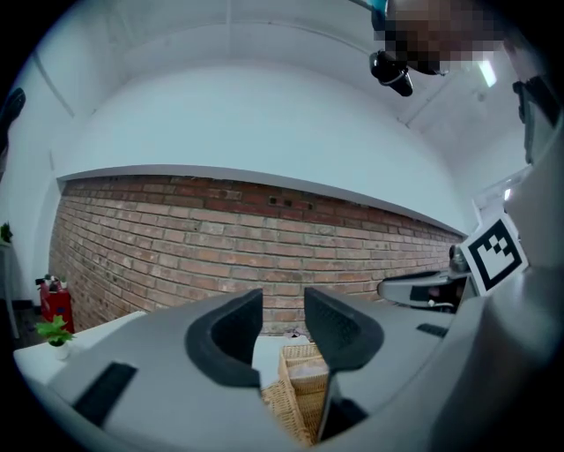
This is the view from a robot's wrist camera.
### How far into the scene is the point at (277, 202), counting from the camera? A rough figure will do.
The point at (277, 202) is at a depth of 62 cm.

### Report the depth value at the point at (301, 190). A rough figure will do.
The range from the camera to the point at (301, 190) is 61 cm.

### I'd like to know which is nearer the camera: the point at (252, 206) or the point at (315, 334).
Measured from the camera, the closer of the point at (252, 206) and the point at (315, 334) is the point at (315, 334).

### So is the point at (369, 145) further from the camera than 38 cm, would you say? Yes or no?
Yes.

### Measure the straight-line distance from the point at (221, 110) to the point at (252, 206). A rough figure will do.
In the real scene, the point at (221, 110) and the point at (252, 206) are separated by 57 cm, point to point.

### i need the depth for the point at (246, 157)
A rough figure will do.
Seen from the camera, the point at (246, 157) lies at a depth of 50 cm.

